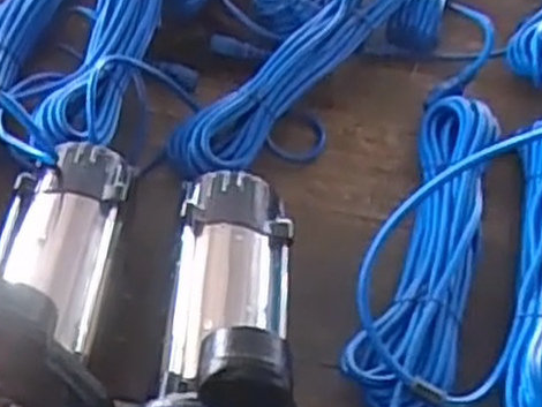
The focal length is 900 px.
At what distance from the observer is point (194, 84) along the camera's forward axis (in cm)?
83.1

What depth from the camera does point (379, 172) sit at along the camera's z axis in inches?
33.35

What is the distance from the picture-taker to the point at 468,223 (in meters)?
0.76

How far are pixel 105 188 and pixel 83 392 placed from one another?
0.542 ft

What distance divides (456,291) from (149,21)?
37.1cm

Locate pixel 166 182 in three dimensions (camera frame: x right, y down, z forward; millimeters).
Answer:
(-88, -18, 756)

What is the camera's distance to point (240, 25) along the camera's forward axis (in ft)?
2.96

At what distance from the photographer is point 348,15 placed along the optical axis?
0.87 meters

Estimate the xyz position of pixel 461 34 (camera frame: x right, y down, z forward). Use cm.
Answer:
(19.8, -17.7, 95.0)

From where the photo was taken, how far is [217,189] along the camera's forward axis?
0.69 metres

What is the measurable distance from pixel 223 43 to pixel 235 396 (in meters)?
0.45

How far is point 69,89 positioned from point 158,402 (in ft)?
0.99

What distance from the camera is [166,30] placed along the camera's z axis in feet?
2.96

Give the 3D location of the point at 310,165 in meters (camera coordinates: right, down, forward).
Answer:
(0.036, -0.036, 0.838)

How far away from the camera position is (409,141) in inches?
34.24

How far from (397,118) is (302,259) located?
0.20 metres

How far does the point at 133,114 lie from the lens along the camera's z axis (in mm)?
837
